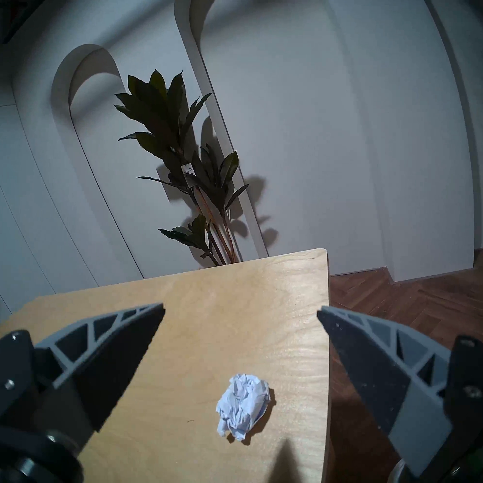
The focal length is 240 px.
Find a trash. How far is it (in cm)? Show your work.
Location: (242, 410)
Edge pixels: (221, 396), (260, 418)
Size in the image = √((260 - 221)² + (418 - 396)²) = 45 px
True size ≈ 3.7 cm
Distance from the camera = focal length · true size / size in the image = 240 · 3.7 / 45 = 19.7 cm
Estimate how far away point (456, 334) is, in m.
0.873
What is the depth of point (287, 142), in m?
1.425
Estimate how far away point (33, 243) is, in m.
1.739
